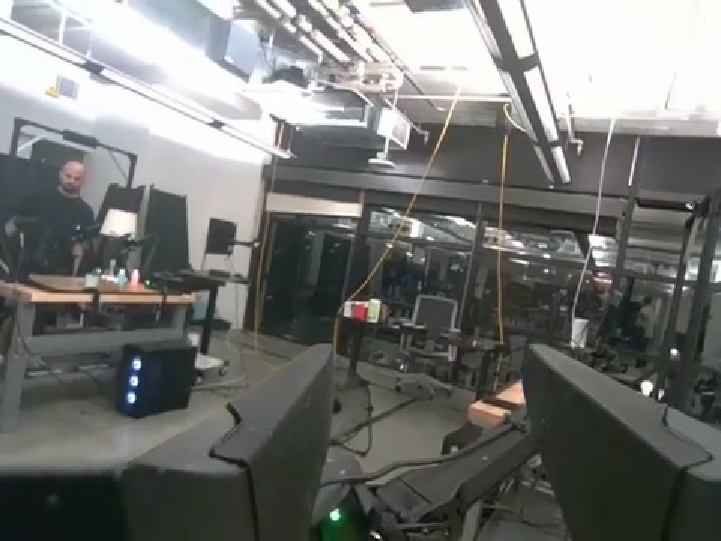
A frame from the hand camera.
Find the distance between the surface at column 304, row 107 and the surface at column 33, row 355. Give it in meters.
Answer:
Approx. 3.13 meters
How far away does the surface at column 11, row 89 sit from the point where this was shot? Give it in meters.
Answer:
Approx. 3.82 meters
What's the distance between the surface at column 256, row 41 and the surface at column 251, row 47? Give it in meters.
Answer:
Approx. 0.06 meters
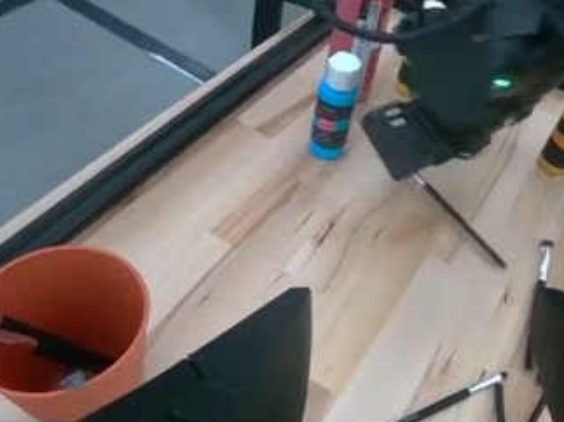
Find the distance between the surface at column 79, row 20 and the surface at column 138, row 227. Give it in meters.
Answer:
Approx. 1.77 meters
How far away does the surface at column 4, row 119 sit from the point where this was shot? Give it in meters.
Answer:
Approx. 1.69 meters
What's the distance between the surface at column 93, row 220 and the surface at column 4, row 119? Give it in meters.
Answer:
Approx. 1.40 meters
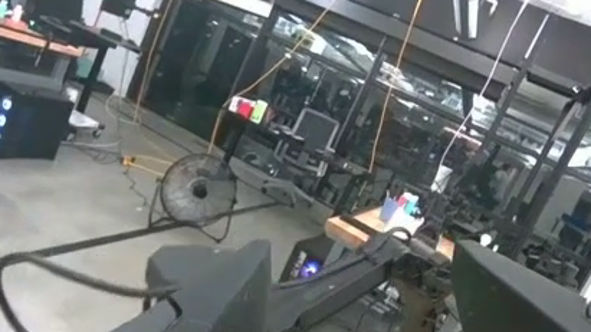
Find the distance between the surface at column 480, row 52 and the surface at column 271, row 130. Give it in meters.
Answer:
Approx. 2.25 meters
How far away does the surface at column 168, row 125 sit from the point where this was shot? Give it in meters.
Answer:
Approx. 5.40 meters
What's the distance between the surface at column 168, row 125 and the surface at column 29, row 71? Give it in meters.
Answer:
Approx. 1.98 meters
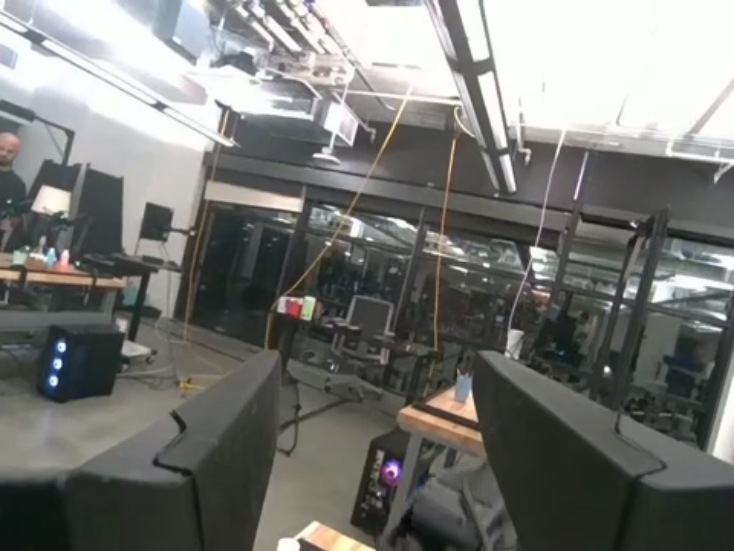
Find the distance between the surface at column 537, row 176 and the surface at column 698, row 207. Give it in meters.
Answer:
Approx. 1.35 meters
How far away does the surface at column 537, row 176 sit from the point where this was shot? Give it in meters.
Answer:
Approx. 4.87 meters
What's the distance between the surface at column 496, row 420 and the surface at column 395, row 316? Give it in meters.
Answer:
Approx. 4.84 meters
